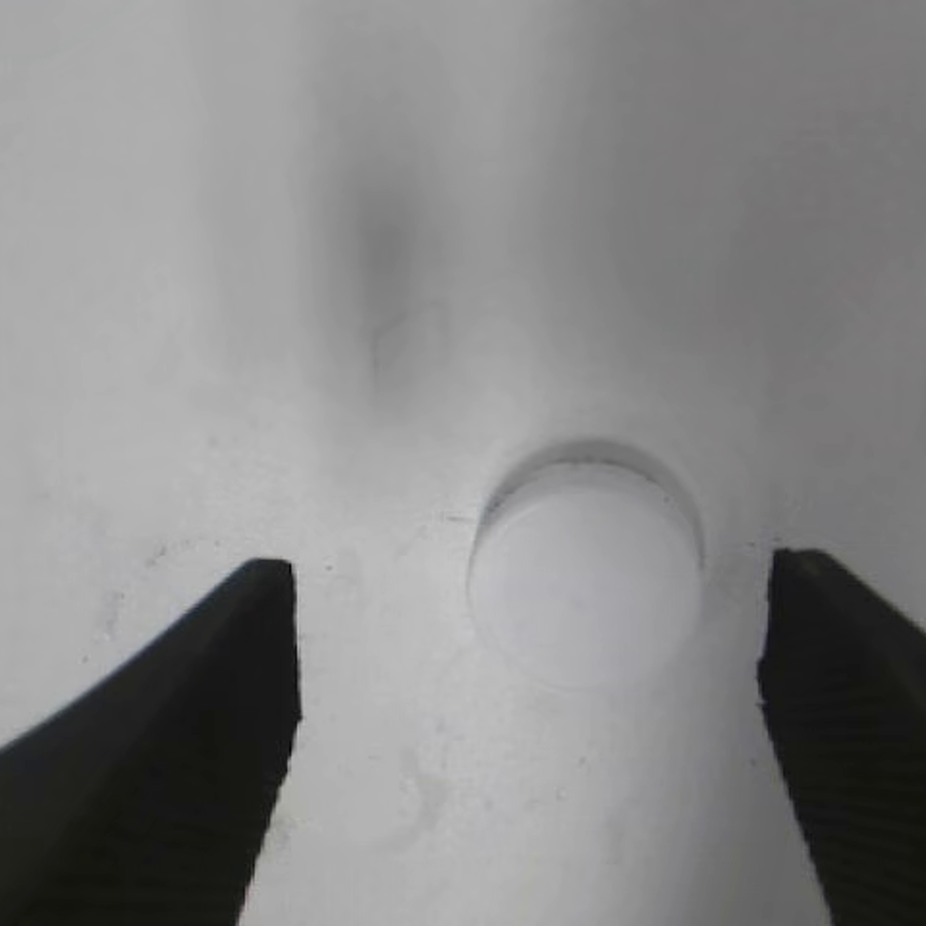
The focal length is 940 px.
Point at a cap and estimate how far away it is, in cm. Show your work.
Location: (587, 564)
Edge pixels: (585, 440), (585, 687)
Apparent span = 687 - 440 = 247 px
True span: about 4.3 cm
Distance from the camera = focal length * true span / apparent span = 940 * 4.3 / 247 = 16.4 cm
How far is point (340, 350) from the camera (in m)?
0.159
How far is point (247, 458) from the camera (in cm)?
16.8
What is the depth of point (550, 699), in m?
0.178
